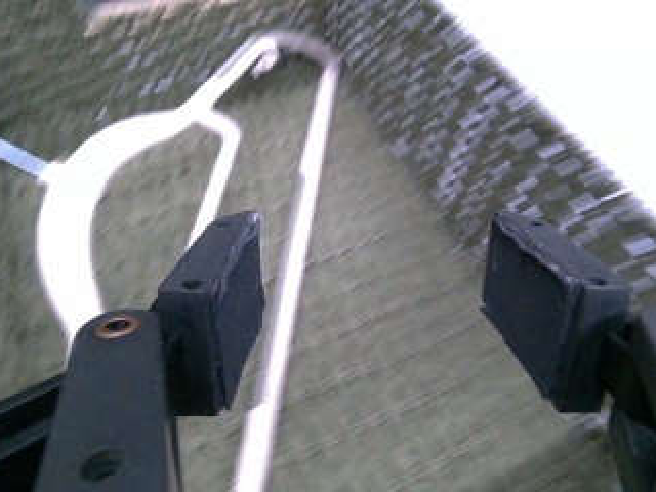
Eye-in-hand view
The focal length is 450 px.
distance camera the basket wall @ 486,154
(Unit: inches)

Somewhere near 9.0 inches.

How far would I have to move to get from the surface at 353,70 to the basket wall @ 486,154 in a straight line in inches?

It's about 6.1 inches.

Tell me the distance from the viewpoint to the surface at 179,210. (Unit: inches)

11.3 inches from the camera.

